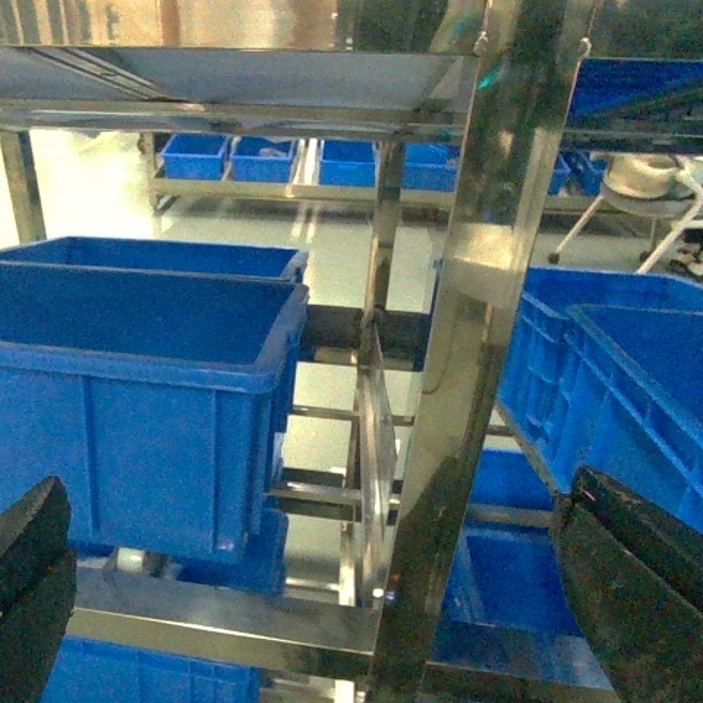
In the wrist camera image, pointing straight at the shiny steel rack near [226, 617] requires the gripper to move down.
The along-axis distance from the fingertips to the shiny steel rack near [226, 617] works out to 21 centimeters.
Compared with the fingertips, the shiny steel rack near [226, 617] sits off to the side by 4 centimeters to the left.
